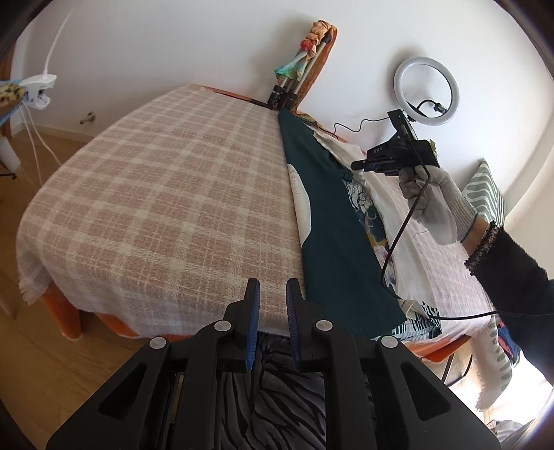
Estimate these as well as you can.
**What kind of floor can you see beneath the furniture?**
The floor is a smooth, light brown surface that looks like wood.

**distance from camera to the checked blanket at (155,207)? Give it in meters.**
In this image, the depth of the checked blanket at (155,207) is roughly 0.180 m.

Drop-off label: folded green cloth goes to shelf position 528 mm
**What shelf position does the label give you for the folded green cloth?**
528 mm

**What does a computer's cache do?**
A cache keeps recently or often used data close at hand so it can be reached faster.

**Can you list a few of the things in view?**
Checked cover, dark green cloth, gloved hand, doll-like figure, black cable

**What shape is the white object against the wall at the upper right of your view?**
It is a round ring with an open centre.

